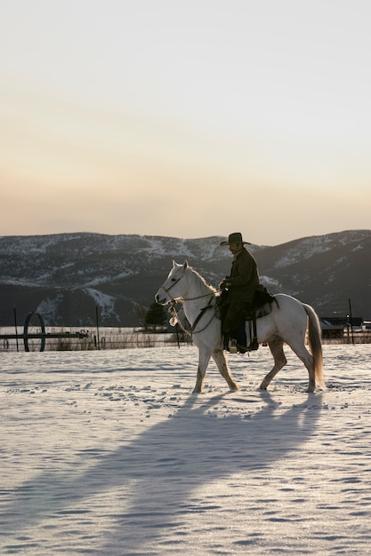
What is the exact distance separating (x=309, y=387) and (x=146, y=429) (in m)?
4.56

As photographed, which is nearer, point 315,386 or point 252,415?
point 252,415

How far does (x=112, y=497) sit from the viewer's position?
542 cm

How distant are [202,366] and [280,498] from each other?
724 cm

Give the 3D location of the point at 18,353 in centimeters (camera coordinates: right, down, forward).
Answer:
(-525, 239, 2688)

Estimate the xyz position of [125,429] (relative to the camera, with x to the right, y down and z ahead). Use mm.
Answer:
(-608, 1547, 8742)

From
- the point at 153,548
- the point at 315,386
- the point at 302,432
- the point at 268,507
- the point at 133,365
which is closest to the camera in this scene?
the point at 153,548

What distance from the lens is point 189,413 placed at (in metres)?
10.1

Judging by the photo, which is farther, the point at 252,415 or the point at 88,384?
the point at 88,384

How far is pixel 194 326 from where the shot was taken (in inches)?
499

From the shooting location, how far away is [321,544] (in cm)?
418

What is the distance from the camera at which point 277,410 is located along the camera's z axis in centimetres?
1027

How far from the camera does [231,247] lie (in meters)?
12.8

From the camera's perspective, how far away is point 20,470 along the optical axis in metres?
6.51

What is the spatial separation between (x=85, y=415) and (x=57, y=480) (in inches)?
156

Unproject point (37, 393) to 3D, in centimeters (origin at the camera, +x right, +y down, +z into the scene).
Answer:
(-224, 176, 1299)

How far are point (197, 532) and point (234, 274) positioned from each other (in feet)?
27.7

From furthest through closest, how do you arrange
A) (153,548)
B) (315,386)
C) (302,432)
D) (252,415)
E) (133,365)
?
(133,365) > (315,386) > (252,415) > (302,432) > (153,548)

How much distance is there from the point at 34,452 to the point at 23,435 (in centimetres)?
113

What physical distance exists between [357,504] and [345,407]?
18.1 feet

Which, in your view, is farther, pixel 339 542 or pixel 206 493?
pixel 206 493

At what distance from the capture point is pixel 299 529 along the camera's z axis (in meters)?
4.48

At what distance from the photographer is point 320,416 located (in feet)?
31.6
